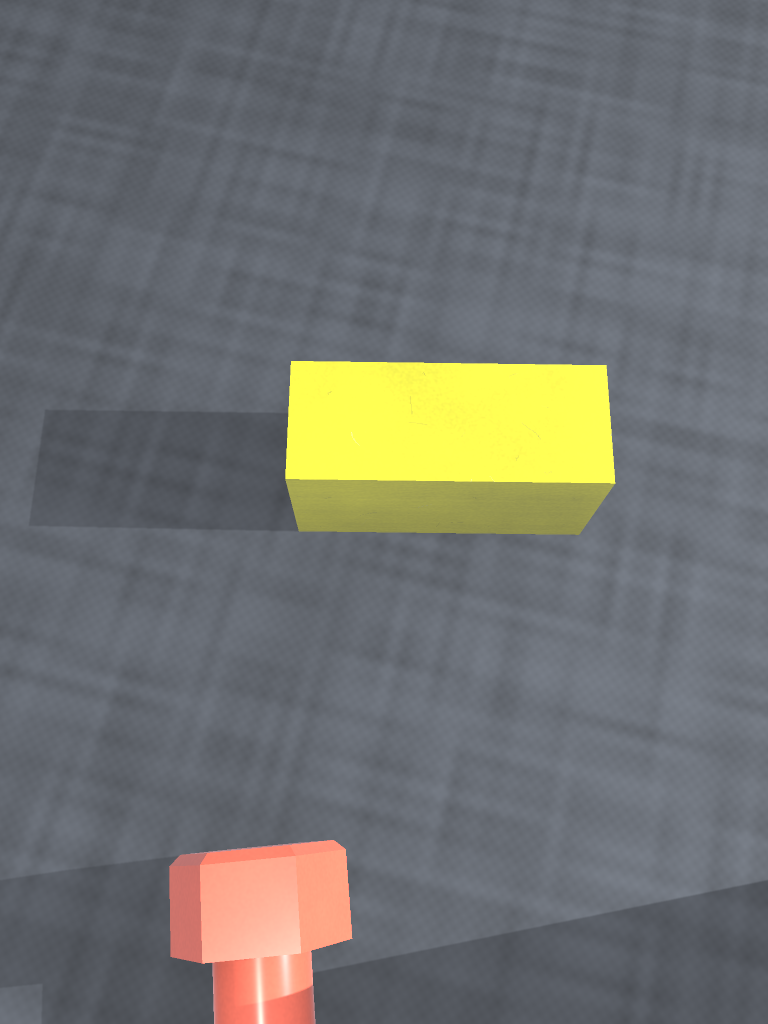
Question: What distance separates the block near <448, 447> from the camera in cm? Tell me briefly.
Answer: I'd estimate 19.6cm.

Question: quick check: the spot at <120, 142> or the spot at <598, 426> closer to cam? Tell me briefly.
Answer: The spot at <598, 426> is the nearer one.

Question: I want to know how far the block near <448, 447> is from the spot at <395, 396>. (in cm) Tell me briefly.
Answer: Estimated: 1.6cm.

